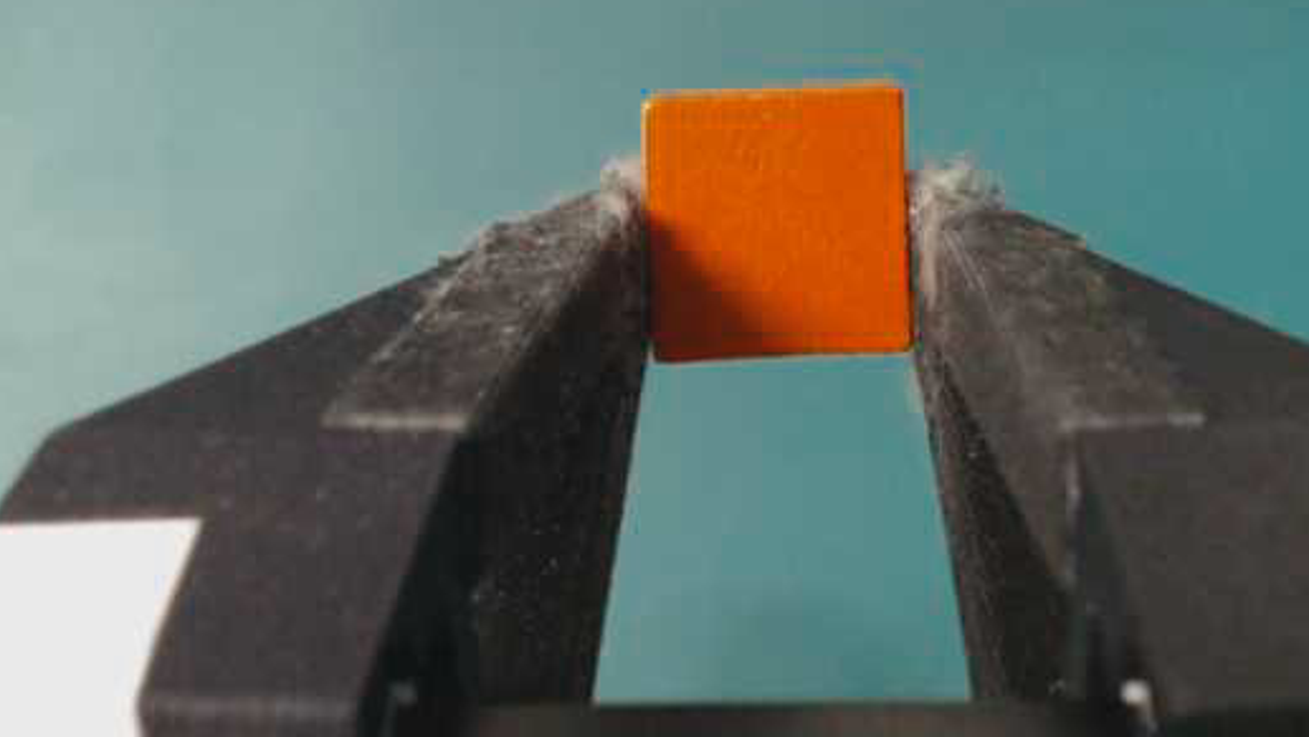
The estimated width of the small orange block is 2.4 cm.
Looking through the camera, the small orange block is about 15.3 cm away.
